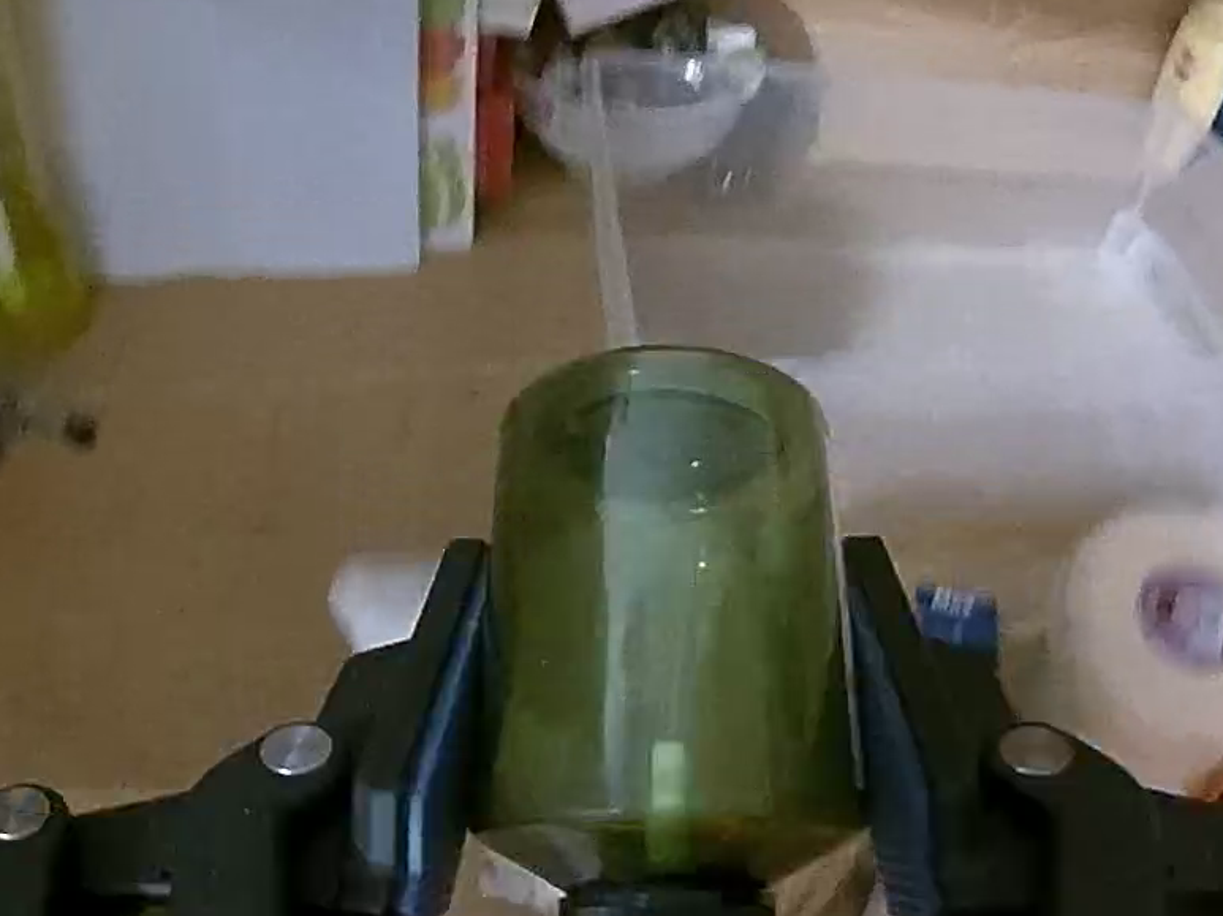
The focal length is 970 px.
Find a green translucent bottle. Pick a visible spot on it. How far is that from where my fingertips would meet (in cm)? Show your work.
Where the fingertips would meet: pixel (668, 572), depth: about 13.1 cm
Green translucent bottle: pixel (666, 541), depth: about 9.2 cm
Ahead = object depth - fingertip depth = 9.2 - 13.1 = -3.9 cm
Right of the fingertips: about 0.0 cm
Down from the fingertips: about -1.3 cm
Straight-line distance = sqrt(ahead^2 + right^2 + down^2) = sqrt((-3.9)^2 + 0.0^2 + (-1.3)^2) = 4.1 cm
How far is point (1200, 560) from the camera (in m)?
0.203
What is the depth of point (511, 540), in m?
0.101
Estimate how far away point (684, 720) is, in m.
0.081
